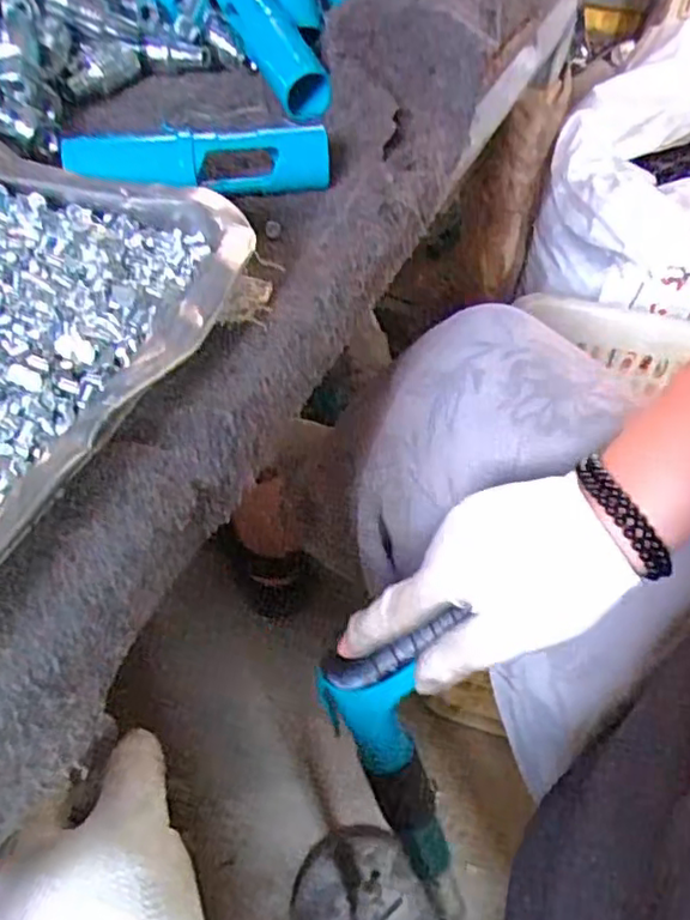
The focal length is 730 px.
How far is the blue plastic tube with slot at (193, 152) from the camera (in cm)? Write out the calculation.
Edge pixels: (63, 166), (330, 155)
Physical size ≈ 12.4 cm
Apparent size = √((330 - 63)² + (166 - 155)²) = 267 px
Depth = focal length · physical size / apparent size = 730 · 12.4 / 267 = 33.9 cm
